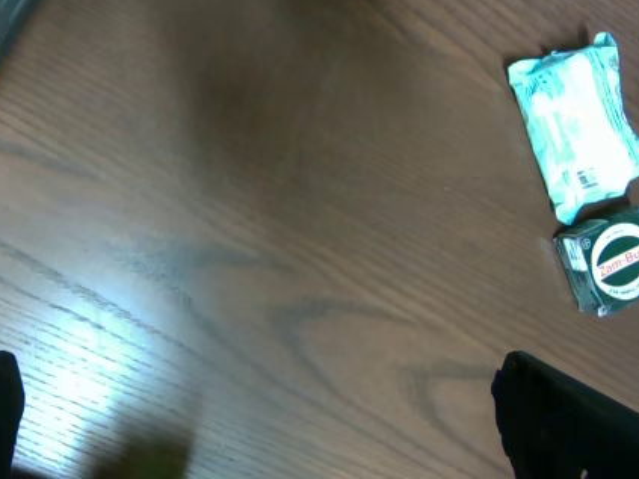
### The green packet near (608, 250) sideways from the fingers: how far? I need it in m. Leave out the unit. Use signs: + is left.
-0.256

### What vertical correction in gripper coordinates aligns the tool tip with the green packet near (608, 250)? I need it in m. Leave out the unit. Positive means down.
0.110

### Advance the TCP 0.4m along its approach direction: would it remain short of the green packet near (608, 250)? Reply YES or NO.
NO

